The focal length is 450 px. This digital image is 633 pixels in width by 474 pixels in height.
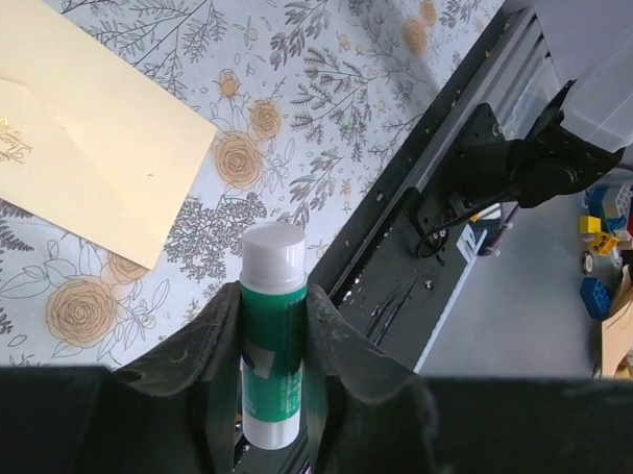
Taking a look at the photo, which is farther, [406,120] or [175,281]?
[406,120]

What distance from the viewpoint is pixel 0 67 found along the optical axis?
0.224m

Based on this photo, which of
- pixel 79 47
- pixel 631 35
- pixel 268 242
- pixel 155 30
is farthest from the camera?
pixel 631 35

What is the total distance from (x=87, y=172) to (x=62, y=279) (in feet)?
0.210

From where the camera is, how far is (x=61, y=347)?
243 millimetres

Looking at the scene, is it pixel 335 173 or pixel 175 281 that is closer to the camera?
pixel 175 281

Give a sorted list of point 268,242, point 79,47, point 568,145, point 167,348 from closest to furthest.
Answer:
1. point 167,348
2. point 268,242
3. point 79,47
4. point 568,145

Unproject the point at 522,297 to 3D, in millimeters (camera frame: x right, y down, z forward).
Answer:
(266, 78, 602)

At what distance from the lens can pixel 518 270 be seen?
0.596 metres

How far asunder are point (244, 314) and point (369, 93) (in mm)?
338

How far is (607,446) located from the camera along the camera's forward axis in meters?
0.032

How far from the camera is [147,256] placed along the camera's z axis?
10.86 inches

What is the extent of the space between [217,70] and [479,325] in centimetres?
40.1

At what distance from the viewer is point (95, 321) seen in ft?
0.838

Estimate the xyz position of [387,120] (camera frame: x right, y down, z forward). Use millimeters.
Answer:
(67, -112, 437)

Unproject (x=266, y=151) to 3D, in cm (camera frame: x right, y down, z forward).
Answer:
(-3.9, -6.5, 34.1)

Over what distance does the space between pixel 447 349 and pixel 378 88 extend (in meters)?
0.280

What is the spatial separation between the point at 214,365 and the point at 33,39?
0.247m

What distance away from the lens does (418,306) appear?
0.454 m

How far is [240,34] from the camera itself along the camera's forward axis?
32.8cm

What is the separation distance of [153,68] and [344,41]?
7.37 inches

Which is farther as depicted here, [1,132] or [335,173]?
[335,173]

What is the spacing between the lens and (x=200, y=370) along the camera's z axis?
77 millimetres
